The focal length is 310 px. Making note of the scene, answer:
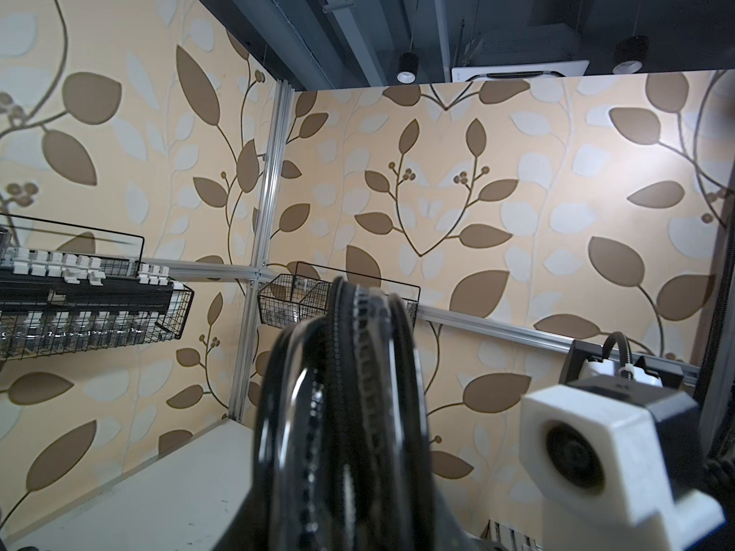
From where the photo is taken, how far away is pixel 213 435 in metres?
0.78

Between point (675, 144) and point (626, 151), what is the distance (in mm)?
74

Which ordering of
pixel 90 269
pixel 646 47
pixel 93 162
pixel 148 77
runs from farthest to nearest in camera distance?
pixel 646 47
pixel 148 77
pixel 93 162
pixel 90 269

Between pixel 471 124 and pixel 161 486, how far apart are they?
99.6 centimetres

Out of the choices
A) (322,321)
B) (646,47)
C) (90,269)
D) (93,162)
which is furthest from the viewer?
(646,47)

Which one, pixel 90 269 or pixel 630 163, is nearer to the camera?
pixel 90 269

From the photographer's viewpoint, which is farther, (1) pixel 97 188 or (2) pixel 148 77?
(2) pixel 148 77

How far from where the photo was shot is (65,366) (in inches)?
19.45

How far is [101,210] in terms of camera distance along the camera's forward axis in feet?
1.67

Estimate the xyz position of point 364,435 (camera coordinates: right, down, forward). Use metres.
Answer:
(-0.001, 0.035, 0.071)

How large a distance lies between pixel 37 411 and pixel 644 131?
3.917 ft

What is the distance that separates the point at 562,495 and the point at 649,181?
0.74 metres

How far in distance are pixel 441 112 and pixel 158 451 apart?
3.339ft

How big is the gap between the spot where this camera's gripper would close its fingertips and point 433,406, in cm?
72.4

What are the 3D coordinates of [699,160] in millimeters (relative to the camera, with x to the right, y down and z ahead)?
(614, -200, 617)

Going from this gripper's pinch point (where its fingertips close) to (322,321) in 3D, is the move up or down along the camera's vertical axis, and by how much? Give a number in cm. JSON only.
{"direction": "up", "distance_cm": 3.8}

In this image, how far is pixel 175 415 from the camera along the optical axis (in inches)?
28.48

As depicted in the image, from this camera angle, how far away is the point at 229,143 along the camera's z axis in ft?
2.49

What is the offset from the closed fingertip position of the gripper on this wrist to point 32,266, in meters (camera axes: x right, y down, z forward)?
(-0.379, -0.060, 0.231)

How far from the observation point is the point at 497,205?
72.1 cm

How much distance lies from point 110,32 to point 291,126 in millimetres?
471

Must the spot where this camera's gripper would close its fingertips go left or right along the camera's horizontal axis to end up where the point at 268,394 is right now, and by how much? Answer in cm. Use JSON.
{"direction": "left", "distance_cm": 1.9}

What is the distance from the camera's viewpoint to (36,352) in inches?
13.31

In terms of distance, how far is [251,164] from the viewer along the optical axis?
0.84 metres

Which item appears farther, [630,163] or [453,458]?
[453,458]

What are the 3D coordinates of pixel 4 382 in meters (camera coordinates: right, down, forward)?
(-0.546, 0.151, 0.423)

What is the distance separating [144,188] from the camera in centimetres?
57.3
